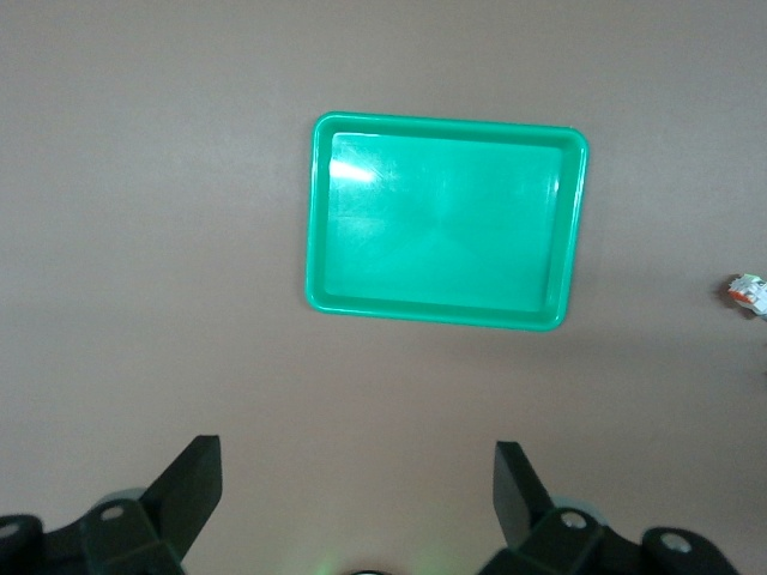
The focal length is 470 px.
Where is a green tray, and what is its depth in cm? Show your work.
Location: (446, 221)
Endpoints: (308, 212), (578, 231)
Span in the image = √((578 − 308)² + (231 − 212)²) = 271 px
True span ≈ 34.1 cm
Distance from the camera = focal length × true span ÷ span in the image = 470 × 34.1 ÷ 271 = 59.1 cm
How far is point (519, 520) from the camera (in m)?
0.121
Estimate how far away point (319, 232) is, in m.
0.604
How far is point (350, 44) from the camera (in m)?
0.571
